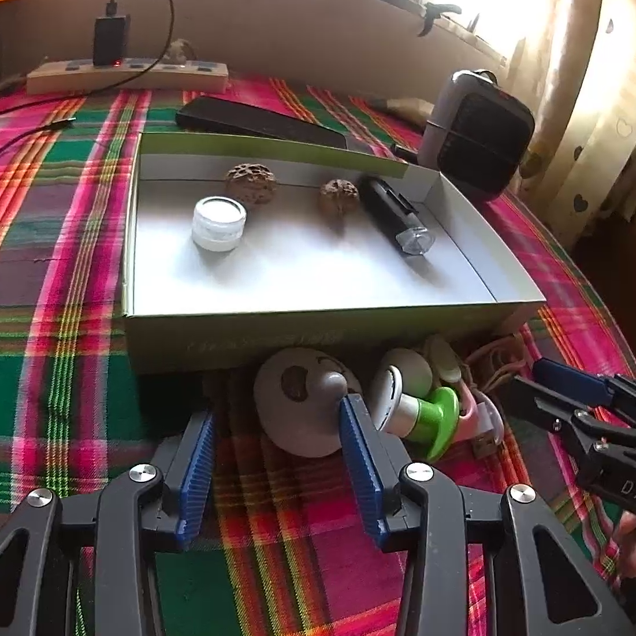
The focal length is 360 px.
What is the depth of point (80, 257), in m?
0.160
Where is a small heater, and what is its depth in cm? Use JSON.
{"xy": [481, 135], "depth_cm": 28.9}
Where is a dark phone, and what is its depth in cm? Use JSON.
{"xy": [256, 121], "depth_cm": 29.5}
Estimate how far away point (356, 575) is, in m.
0.101
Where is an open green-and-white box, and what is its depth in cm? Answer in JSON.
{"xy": [319, 320], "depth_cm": 12.8}
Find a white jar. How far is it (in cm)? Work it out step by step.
Location: (219, 223)
Opposite edges: (192, 219), (244, 229)
Size in pixels = √((244 - 192)² + (229 - 219)²) = 53 px
Actual size ≈ 2.7 cm
Distance from the camera = focal length · actual size / size in pixels = 360 · 2.7 / 53 = 18.3 cm
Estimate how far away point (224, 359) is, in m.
0.133
